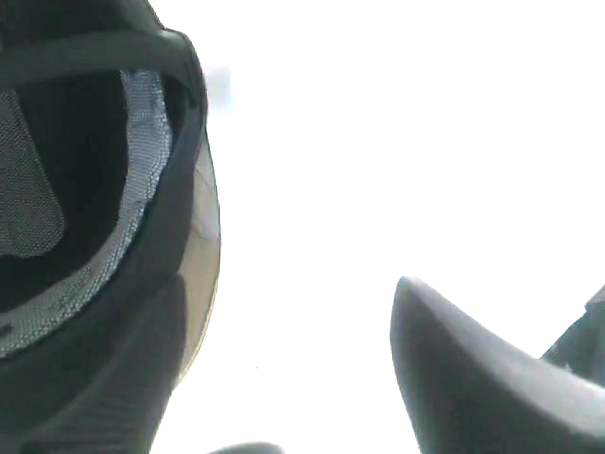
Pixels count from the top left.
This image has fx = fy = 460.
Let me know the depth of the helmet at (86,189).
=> 286mm
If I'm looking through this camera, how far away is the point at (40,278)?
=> 260mm
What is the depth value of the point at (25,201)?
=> 276mm
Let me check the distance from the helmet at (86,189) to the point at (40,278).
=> 58mm
